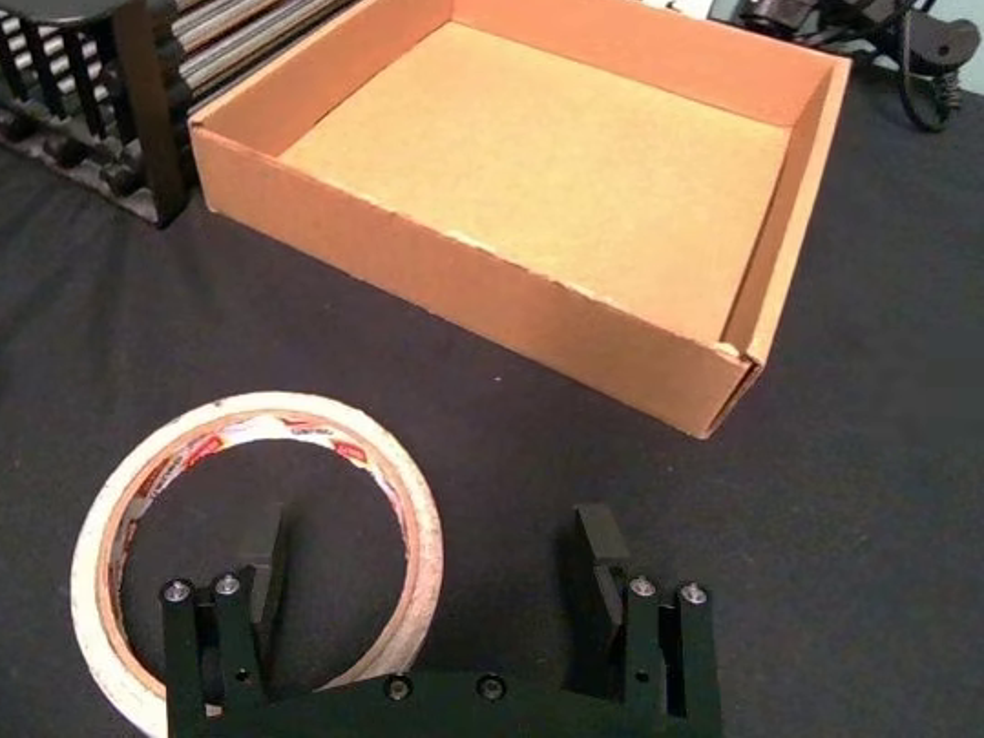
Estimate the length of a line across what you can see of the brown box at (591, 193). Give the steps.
Real span ≈ 20.2 cm
Edge pixels: (236, 88), (797, 255)
Span in pixels = √((797 - 236)² + (255 - 88)²) = 585 px
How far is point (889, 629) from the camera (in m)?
0.184
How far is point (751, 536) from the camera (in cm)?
20.0
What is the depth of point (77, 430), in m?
0.213
